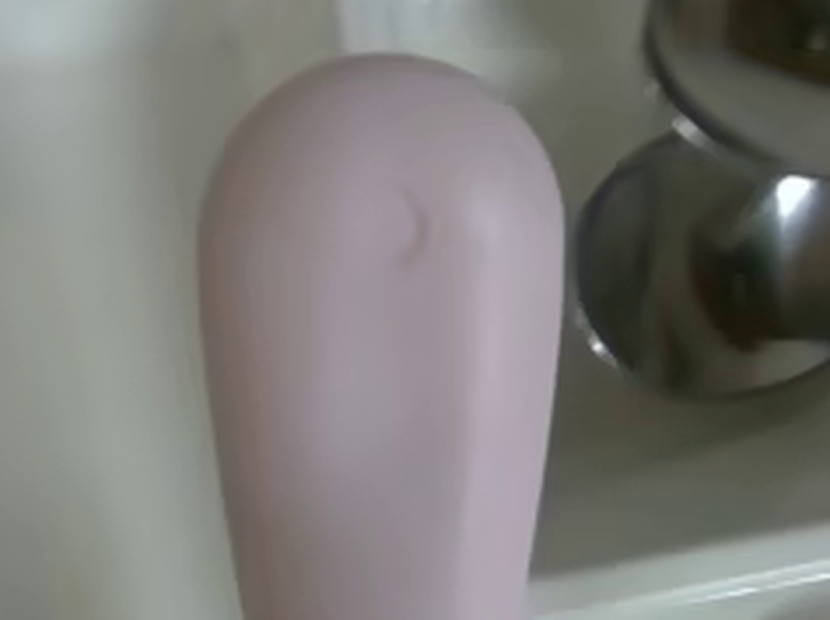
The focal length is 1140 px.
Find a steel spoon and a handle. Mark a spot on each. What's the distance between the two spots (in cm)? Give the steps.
Steel spoon: at (730, 250), depth: about 16.5 cm
Handle: at (379, 232), depth: about 6.4 cm
Gap across the image: about 5.2 cm
Depth gap = 16.5 - 6.4 = 10.1 cm
Straight-line distance = sqrt(gap across the image^2 + depth gap^2) = sqrt(5.2^2 + 10.1^2) = 11.4 cm
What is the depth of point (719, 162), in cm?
16.5
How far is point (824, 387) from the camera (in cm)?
18.0
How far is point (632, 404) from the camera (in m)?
0.174
